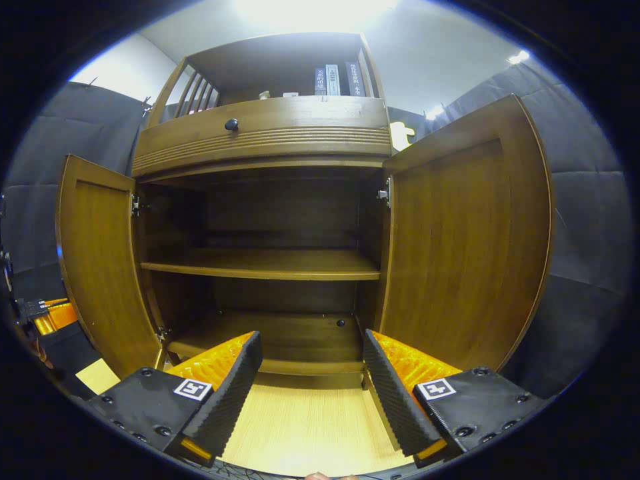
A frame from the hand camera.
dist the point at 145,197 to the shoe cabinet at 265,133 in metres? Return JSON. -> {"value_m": 0.294}
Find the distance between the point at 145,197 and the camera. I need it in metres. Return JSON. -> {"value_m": 0.325}
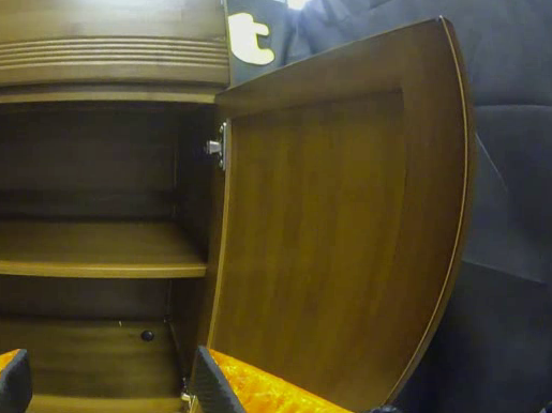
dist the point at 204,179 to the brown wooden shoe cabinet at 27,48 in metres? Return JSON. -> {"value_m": 0.248}
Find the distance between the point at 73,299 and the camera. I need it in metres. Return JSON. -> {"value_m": 0.521}
